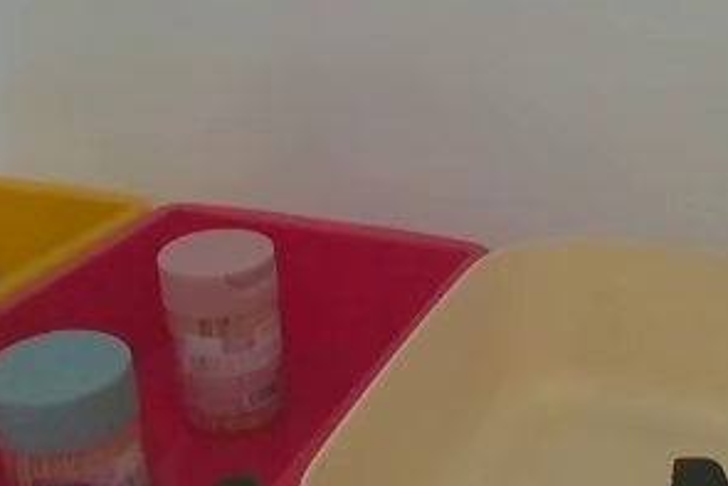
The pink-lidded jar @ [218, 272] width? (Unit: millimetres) 44 mm
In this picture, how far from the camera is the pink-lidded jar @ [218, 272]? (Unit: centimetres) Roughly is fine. 40 cm
